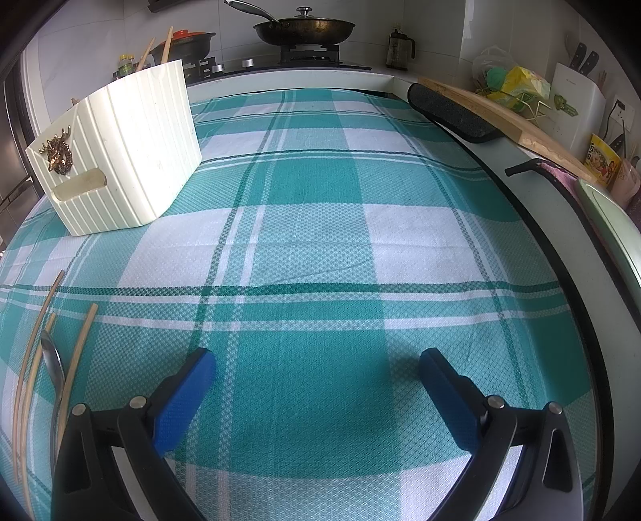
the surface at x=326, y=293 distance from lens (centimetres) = 13.3
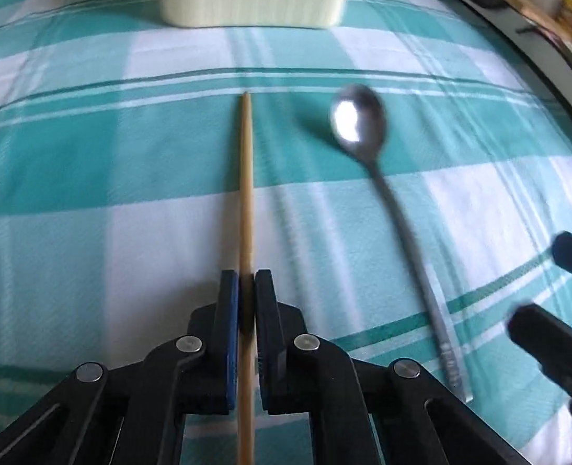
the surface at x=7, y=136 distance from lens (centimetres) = 13.8
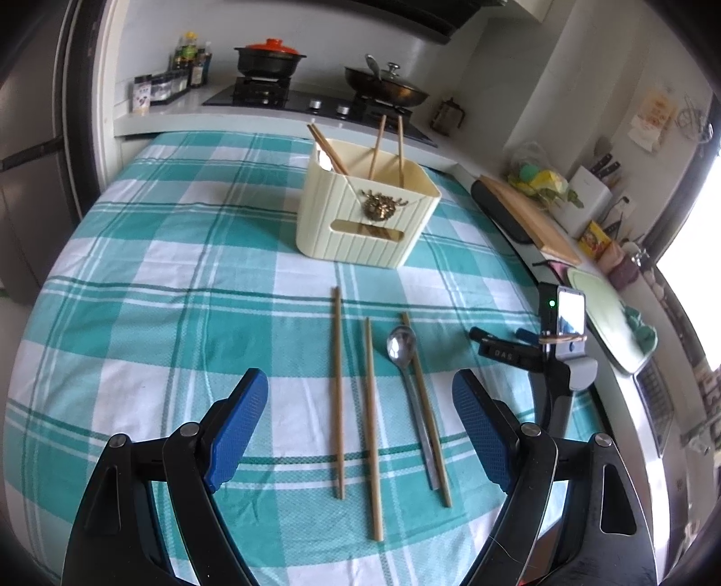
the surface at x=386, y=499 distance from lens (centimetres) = 19.5
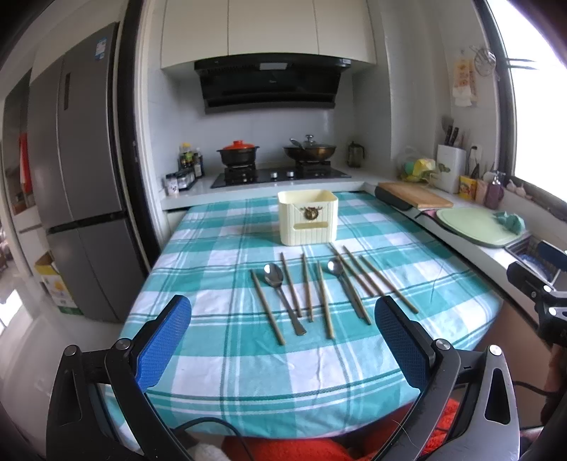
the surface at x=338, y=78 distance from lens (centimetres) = 113.1
